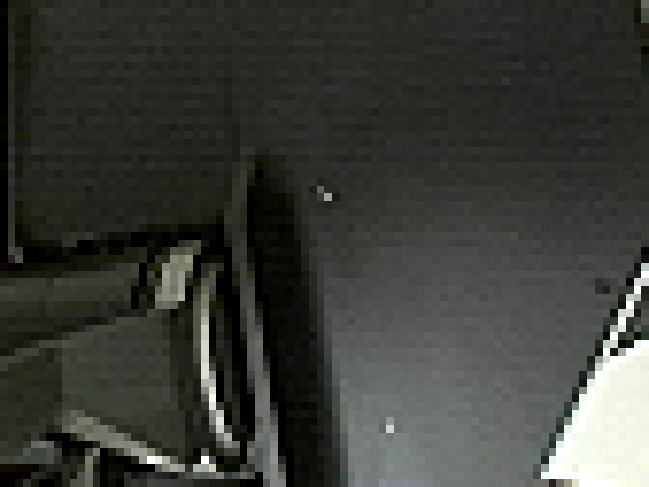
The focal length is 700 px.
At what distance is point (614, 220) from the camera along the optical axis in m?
0.39

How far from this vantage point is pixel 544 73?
0.39m

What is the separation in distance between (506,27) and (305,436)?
0.822ft

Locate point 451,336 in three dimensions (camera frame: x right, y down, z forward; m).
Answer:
(0.066, 0.049, 0.396)

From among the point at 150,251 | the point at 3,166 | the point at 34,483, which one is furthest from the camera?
the point at 3,166

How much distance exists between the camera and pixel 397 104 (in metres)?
0.40

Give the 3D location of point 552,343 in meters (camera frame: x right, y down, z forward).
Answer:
(0.115, 0.051, 0.391)

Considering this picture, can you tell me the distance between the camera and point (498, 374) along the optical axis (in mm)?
394

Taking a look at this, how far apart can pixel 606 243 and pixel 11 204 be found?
38.0cm

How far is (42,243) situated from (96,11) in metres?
0.18

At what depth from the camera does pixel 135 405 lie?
0.30m

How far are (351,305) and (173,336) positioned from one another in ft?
0.37

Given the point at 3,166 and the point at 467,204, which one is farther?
the point at 3,166

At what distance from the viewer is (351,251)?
1.318 feet

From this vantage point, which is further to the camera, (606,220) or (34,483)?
(606,220)

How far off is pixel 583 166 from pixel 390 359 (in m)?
0.14

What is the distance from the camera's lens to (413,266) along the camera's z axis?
15.73 inches

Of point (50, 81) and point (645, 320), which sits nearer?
point (645, 320)

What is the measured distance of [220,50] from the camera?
0.45 metres

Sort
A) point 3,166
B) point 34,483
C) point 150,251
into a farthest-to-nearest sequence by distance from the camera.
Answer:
point 3,166
point 150,251
point 34,483

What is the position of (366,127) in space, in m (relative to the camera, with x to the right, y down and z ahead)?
(0.023, -0.066, 0.403)

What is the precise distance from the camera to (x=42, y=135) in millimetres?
485

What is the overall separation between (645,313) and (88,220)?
338 mm
